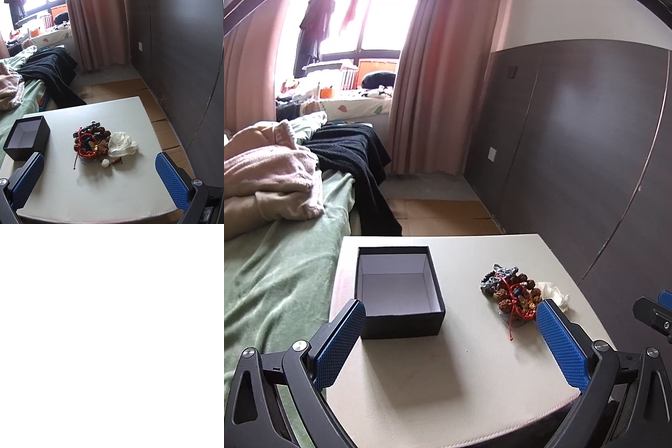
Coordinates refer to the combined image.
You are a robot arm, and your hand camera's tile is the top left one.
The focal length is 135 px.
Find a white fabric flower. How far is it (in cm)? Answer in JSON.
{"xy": [122, 144], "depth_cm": 29.7}
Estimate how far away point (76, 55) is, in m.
1.53
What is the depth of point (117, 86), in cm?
135.1
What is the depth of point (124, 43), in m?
1.48
